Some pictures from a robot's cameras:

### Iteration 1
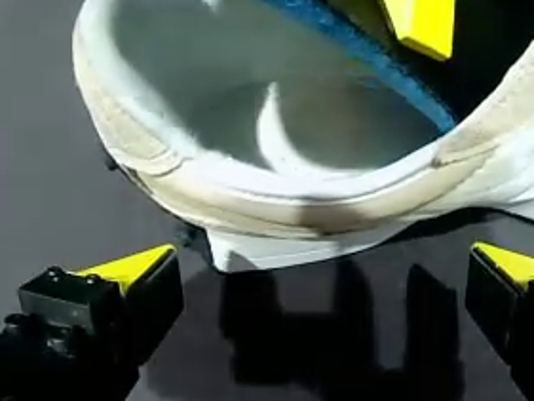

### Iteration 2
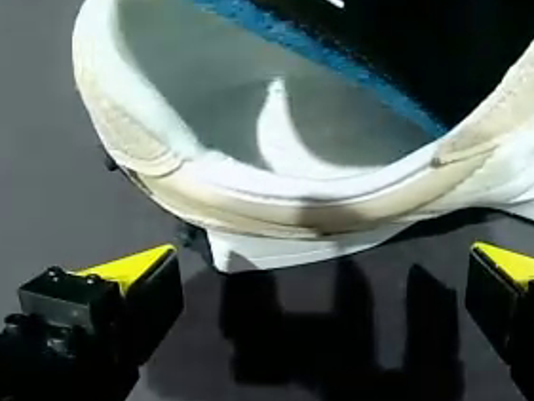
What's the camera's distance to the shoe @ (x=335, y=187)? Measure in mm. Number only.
96
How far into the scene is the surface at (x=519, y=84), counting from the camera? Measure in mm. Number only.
70
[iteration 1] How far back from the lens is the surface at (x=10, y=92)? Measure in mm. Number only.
230
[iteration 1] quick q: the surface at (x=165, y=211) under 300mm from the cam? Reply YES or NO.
YES
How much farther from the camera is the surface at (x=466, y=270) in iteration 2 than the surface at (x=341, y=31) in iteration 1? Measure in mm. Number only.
102
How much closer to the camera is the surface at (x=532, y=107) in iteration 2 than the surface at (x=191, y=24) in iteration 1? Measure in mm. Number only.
28
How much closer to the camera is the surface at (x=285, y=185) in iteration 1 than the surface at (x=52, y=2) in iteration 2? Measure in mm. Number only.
146
